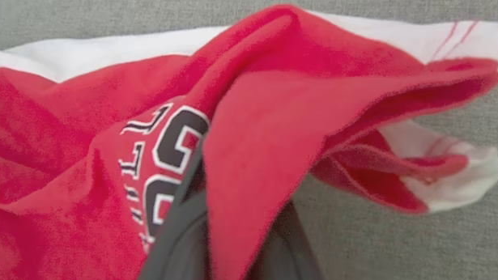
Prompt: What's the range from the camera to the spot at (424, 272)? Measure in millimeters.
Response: 144 mm

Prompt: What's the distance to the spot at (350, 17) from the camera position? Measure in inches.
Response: 7.1 in

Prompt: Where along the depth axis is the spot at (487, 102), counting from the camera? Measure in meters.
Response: 0.151 m

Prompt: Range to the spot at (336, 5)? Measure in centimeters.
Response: 18.7 cm

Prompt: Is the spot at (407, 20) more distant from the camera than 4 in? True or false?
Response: True

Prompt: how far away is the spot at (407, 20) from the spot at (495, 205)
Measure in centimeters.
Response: 8.2 cm

